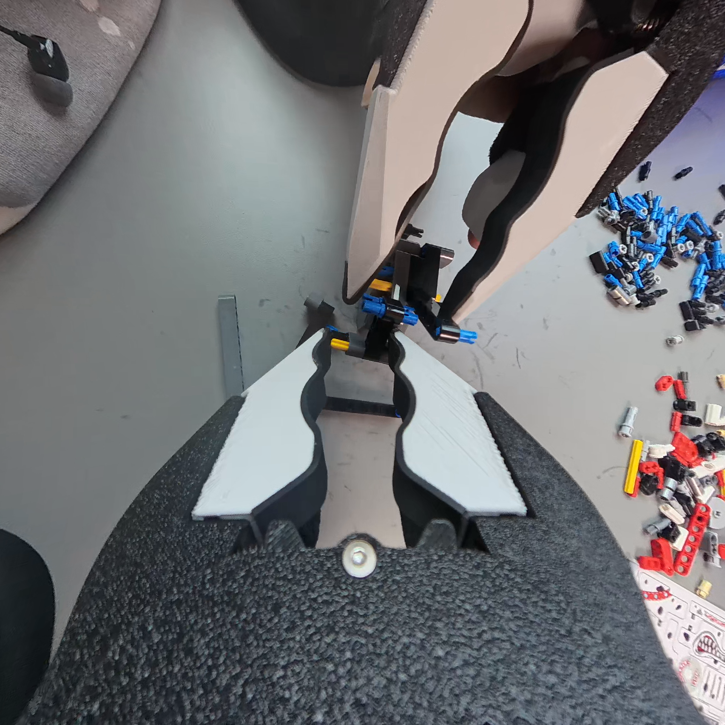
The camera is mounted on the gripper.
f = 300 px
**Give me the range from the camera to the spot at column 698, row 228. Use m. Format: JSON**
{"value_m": 0.262}

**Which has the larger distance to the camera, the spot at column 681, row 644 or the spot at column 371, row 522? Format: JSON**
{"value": "spot at column 681, row 644"}

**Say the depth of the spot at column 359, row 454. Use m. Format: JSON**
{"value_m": 0.178}

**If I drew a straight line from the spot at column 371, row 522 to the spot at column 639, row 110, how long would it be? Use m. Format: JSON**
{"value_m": 0.204}

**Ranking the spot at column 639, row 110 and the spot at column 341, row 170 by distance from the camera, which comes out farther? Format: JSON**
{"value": "spot at column 341, row 170"}

